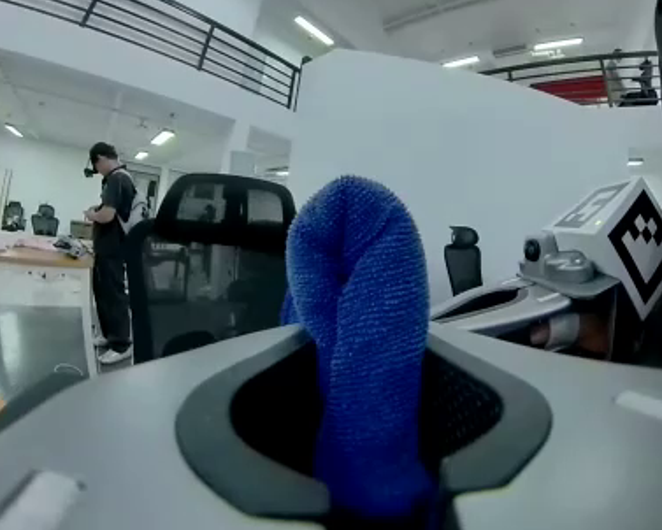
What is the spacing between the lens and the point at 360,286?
8.9 cm

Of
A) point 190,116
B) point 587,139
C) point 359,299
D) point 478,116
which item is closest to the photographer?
point 359,299

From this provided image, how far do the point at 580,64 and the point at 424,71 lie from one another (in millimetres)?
2796

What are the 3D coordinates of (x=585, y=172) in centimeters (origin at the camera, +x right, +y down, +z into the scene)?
(197.2, -59.7, 143.4)

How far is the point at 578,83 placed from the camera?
203.9 centimetres

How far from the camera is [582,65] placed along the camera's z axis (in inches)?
82.97

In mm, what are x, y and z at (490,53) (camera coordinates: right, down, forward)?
(3808, -4862, 4278)

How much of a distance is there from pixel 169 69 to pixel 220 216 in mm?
3113

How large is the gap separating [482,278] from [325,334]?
7.640ft

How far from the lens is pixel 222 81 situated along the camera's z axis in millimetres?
2748

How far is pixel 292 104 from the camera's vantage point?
3630mm

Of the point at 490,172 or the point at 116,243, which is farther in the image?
the point at 490,172

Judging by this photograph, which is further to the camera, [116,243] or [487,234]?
[487,234]

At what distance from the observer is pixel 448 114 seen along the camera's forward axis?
6.811 feet

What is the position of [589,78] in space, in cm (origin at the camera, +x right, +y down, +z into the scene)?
(340.8, -223.8, 193.6)

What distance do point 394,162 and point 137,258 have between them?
245.9 cm

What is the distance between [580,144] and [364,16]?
5137mm

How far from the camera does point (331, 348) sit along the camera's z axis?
95 millimetres

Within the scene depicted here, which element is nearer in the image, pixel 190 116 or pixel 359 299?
pixel 359 299

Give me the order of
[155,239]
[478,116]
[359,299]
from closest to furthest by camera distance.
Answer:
[359,299] < [155,239] < [478,116]

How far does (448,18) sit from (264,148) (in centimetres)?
469.6

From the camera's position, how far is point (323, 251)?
9.4 centimetres

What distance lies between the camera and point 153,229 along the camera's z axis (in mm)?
572
